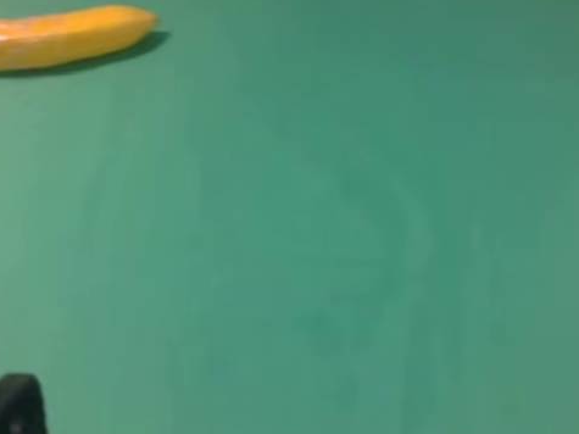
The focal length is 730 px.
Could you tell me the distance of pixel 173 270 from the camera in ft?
1.43

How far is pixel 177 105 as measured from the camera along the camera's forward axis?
0.53 metres

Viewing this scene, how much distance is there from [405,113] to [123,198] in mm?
204

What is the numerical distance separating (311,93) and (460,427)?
10.61 inches

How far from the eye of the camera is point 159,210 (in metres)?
0.47

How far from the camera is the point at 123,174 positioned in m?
0.49

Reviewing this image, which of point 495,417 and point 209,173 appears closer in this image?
point 495,417

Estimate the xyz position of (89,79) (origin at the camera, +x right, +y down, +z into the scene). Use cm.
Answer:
(-15.0, -10.3, 55.5)

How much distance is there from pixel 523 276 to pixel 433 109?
0.15 meters

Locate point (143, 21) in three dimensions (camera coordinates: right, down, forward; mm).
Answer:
(-111, -149, 563)

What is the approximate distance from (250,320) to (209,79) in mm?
218

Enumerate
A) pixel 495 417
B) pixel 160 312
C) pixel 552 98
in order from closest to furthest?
pixel 495 417, pixel 160 312, pixel 552 98

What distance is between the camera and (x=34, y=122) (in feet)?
1.72

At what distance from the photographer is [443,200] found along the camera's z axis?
46.6 cm

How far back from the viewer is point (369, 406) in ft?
1.23

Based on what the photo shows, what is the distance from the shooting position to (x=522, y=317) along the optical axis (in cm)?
40.7

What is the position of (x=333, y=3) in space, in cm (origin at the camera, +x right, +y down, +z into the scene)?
(3.7, -17.9, 61.4)

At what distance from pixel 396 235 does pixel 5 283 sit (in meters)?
0.23

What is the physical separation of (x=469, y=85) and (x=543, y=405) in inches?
9.97

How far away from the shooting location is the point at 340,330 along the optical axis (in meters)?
0.40

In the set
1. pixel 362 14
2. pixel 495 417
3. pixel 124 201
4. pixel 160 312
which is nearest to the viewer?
pixel 495 417

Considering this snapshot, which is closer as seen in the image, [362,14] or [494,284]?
[494,284]

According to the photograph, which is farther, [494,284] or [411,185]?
[411,185]
